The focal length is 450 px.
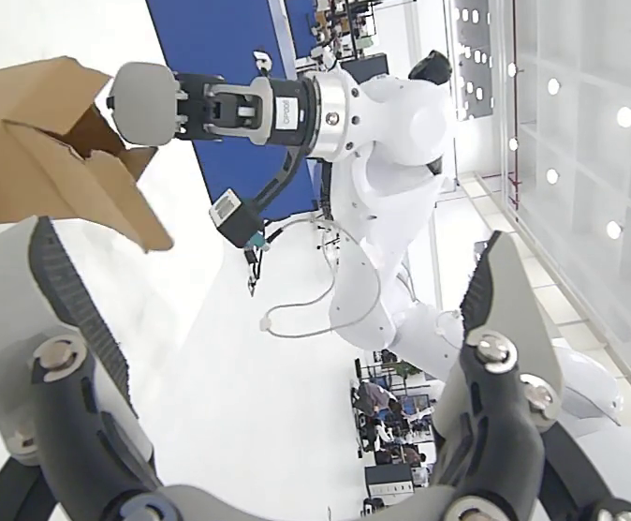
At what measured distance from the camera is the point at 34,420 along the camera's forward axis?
72 mm

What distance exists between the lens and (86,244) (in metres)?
0.433

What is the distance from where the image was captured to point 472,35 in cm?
664.1

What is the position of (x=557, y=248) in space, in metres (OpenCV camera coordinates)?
(3.637, -0.176, 6.717)

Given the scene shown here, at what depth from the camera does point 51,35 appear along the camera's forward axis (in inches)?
16.36

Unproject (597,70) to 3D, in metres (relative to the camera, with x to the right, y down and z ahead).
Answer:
(3.387, -2.268, 5.175)

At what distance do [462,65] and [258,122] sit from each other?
24.469ft

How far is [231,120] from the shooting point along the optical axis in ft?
1.132

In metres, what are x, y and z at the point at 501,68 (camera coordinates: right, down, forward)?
(2.892, -2.972, 6.776)

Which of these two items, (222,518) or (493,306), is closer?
(222,518)

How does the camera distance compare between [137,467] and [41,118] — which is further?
[41,118]

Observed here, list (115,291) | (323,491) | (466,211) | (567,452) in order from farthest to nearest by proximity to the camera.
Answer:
(466,211), (323,491), (115,291), (567,452)

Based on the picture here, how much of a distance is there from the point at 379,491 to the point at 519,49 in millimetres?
6892

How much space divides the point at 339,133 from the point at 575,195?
6.729m

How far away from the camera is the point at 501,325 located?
0.097 m

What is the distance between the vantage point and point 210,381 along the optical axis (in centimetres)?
250.8

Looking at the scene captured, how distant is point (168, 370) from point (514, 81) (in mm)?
7696

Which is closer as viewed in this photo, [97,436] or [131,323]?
[97,436]

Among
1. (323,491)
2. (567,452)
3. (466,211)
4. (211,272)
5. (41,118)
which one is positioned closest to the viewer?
(567,452)

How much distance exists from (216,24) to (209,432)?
6.778ft

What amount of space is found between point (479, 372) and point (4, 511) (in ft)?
0.290

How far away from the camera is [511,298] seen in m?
0.102

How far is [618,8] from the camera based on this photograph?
15.214 ft
